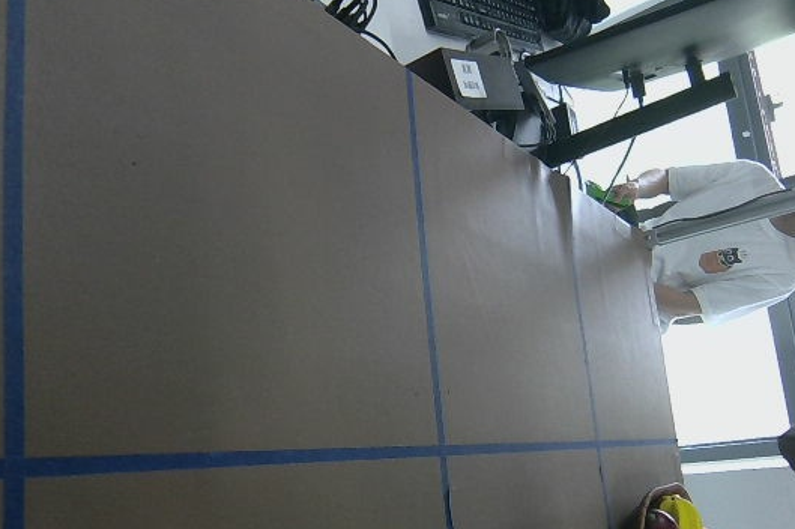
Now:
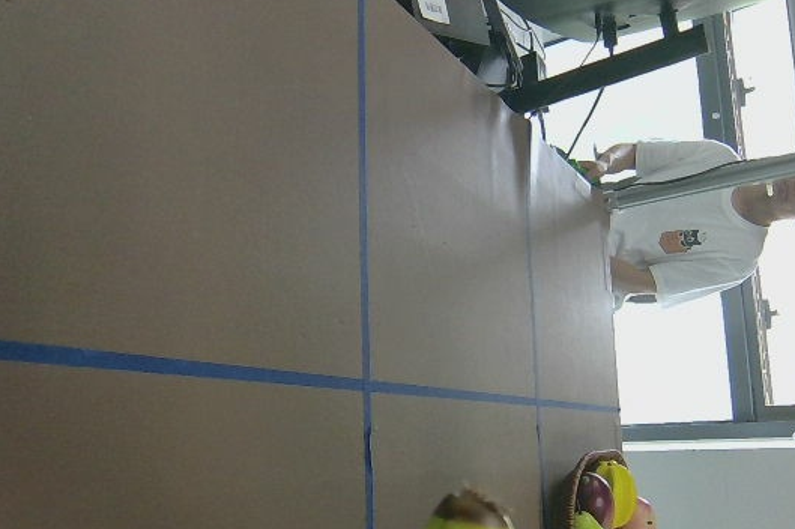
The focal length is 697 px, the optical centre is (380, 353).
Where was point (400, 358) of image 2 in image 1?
[470, 420]
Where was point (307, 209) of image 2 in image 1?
[379, 297]
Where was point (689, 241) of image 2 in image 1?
[729, 260]
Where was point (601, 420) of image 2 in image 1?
[661, 454]
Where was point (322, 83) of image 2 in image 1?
[383, 180]
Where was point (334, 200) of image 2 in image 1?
[401, 284]
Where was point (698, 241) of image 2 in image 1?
[738, 259]
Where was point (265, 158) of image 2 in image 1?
[341, 257]
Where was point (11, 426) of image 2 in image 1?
[161, 526]
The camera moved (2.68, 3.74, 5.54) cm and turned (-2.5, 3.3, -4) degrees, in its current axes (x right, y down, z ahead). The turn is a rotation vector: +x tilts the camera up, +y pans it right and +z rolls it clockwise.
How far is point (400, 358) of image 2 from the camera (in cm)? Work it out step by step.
Match in image 1: (470, 420)
Lens distortion: small
Corrected for the turn = (470, 420) rotated by (2.5, -3.3, 4) degrees = (425, 394)
Shift in y = 394 - 358 = 36 px
Pixels from centre = 394 - 353 = 41 px
Depth = (focal length * move down - pixels from centre * move ahead) / shift = (697 * 3.74 - 41 * 5.54) / 36 = (2606.78 - 227.14) / 36 = 2379.64 / 36 = 66.1 cm
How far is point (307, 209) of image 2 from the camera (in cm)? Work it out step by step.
Match in image 1: (379, 297)
Lens distortion: small
Corrected for the turn = (379, 297) rotated by (2.5, -3.3, 4) degrees = (344, 265)
Shift in y = 265 - 209 = 56 px
Pixels from centre = 265 - 353 = -88 px
Depth = (focal length * move down - pixels from centre * move ahead) / shift = (697 * 3.74 - (-88) * 5.54) / 56 = (2606.78 - (-487.52)) / 56 = 3094.3 / 56 = 55.3 cm
